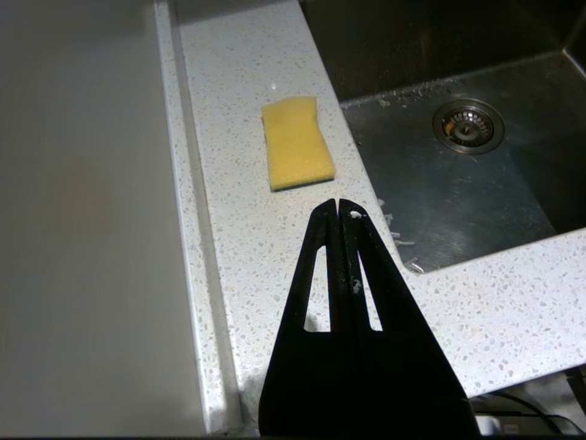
Quick one: depth of pixel <259, 206>? Answer in a sentence.
The camera depth at pixel <259, 206> is 36.4 cm.
Which is closer: pixel <577, 407>, pixel <346, 65>? Answer in a sentence.
Between pixel <346, 65> and pixel <577, 407>, the nearer to the camera turns out to be pixel <346, 65>.
Looking from the camera, how much further away is pixel <291, 183> than pixel <195, 389>? Answer in a sentence.
In this image, pixel <291, 183> is behind pixel <195, 389> by roughly 8.8 cm.
How far is it from pixel <346, 65> over to pixel <291, 183>? Answer in a sentence.
The distance separating pixel <346, 65> and pixel <291, 183> is roughly 37.9 cm.
Camera distance of pixel <509, 137>? Answer in a sentence.
Measured from the camera, pixel <509, 137> is 64.3 cm away.
Depth to pixel <167, 52>, please. Answer in a sentence.
Relative to the camera, pixel <167, 52> sits at a depth of 39.4 cm.
Estimate the true distance between pixel <259, 206> and pixel <509, 137>. Answer in a sentence.
The distance separating pixel <259, 206> and pixel <509, 137> is roughly 49.3 cm.
